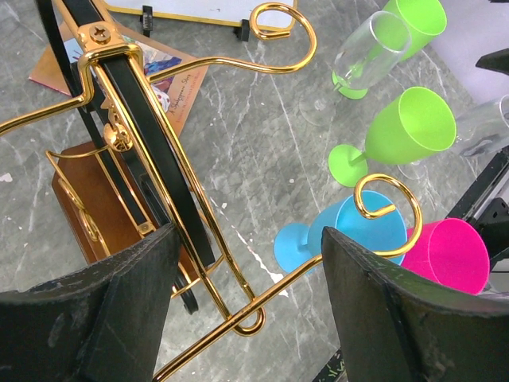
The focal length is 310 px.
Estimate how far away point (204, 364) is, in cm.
37.1
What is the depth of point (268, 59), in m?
0.52
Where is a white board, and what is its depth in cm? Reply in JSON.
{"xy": [223, 12], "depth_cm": 47.3}
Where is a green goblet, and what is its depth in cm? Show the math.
Location: (414, 121)
Opposite edges: (328, 158), (450, 110)
Apparent span = √((450 - 328)² + (158 - 110)²) = 131 px
True span ≈ 18.1 cm
Distance from the camera = focal length · true span / apparent span = 310 · 18.1 / 131 = 42.8 cm
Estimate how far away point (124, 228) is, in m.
0.36
